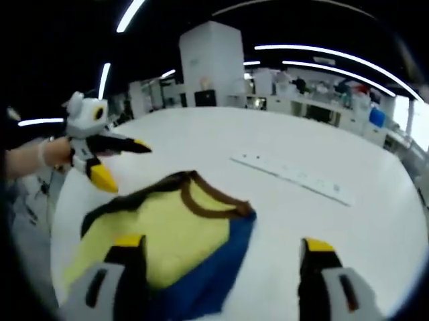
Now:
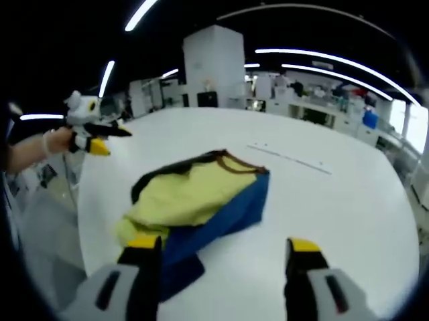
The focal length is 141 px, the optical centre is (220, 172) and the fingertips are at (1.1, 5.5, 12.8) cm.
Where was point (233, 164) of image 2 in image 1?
[203, 197]
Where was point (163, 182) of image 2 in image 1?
[106, 226]
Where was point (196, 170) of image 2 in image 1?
[145, 209]
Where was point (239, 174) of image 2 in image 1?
[208, 218]
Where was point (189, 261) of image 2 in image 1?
out of view
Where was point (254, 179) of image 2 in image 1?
[227, 232]
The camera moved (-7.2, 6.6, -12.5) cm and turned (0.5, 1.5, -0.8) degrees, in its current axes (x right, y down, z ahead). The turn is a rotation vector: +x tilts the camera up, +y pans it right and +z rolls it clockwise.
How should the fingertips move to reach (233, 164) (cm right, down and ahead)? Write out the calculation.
Match in image 1: (203, 197)
Lens distortion: small
With the camera's turn undone = (203, 197) rotated by (-0.5, -1.5, 0.8) degrees = (199, 198)
Shift in x = 199 - 233 = -34 px
Pixels from centre = 199 - 220 = -21 px
Depth = (focal length * move right - pixels from centre * move ahead) / shift = (141 * (-7.2) - (-21) * (-12.5)) / (-34) = (-1015.2 - 262.5) / (-34) = -1277.7 / (-34) = 37.6 cm
Right of the camera = (x - centre x) * depth / focal length = (233 - 220) * 37.6 / 141 = 3.5 cm
Down from the camera = (y - centre y) * depth / focal length = (164 - 172) * 37.6 / 141 = -2.1 cm
From the fingertips = (right, down, depth) - fingertips = (3.5, -2.1, 37.6) - (1.1, 5.5, 12.8) = (2.4, -7.6, 24.8) cm
Would the fingertips close on that exact spot? no
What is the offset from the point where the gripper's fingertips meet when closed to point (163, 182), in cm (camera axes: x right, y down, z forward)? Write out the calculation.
Match in image 1: (106, 226)
Lens distortion: too large to triangulate
Depth by eye ~ 28.0 cm
Right of the camera ~ -12.2 cm
Down from the camera ~ 2.1 cm
From the fingertips = (right, down, depth) - fingertips = (-12.2, 2.1, 28.0) - (1.1, 5.5, 12.8) = (-13.3, -3.4, 15.2) cm
Would the fingertips close on that exact spot? no
